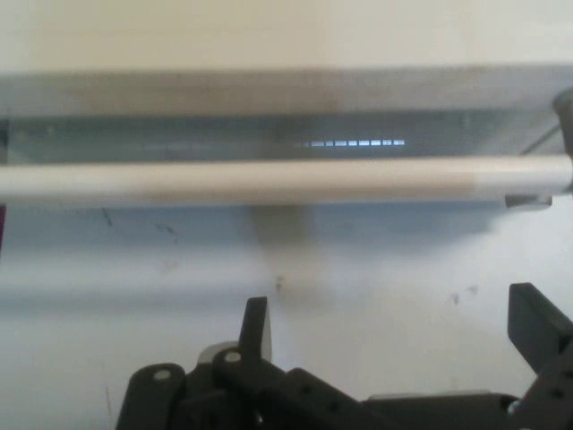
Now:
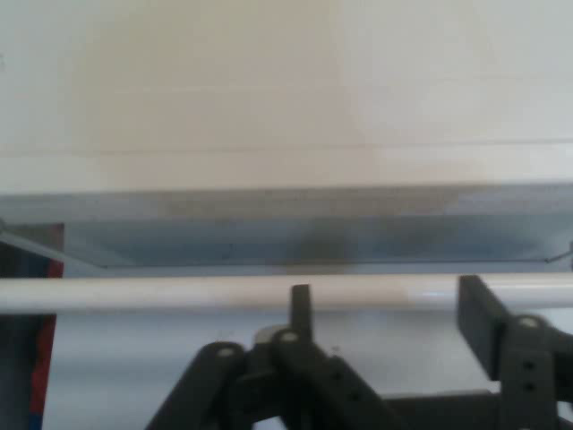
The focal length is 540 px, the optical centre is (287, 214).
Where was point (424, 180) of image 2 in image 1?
[332, 66]
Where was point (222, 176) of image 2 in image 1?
[131, 61]
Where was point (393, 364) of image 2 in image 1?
[335, 290]
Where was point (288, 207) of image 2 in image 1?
[204, 100]
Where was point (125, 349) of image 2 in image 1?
[69, 280]
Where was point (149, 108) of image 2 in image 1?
out of view
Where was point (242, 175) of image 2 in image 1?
[151, 60]
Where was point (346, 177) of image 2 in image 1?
[255, 63]
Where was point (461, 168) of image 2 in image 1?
[368, 54]
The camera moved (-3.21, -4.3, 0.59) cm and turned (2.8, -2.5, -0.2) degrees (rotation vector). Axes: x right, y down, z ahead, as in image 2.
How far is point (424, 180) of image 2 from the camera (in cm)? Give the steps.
Match in image 1: (332, 66)
Lens distortion: small
With the camera's turn undone = (332, 66) rotated by (-2.8, 2.5, 0.2) degrees = (356, 94)
Disparity in y = 94 - 180 = -86 px
Pixels from centre = 94 - 214 = -120 px
Depth = (focal length * move down - pixels from centre * move ahead) / disparity = (540 * (-4.3) - (-120) * 0.59) / (-86) = (-2322 - (-70.8)) / (-86) = -2251.2 / (-86) = 26.2 cm
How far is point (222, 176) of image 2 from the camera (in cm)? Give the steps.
Match in image 1: (131, 61)
Lens distortion: small
With the camera's turn undone = (131, 61) rotated by (-2.8, 2.5, 0.2) degrees = (158, 90)
Disparity in y = 90 - 176 = -86 px
Pixels from centre = 90 - 214 = -124 px
Depth = (focal length * move down - pixels from centre * move ahead) / disparity = (540 * (-4.3) - (-124) * 0.59) / (-86) = (-2322 - (-73.16)) / (-86) = -2248.84 / (-86) = 26.1 cm
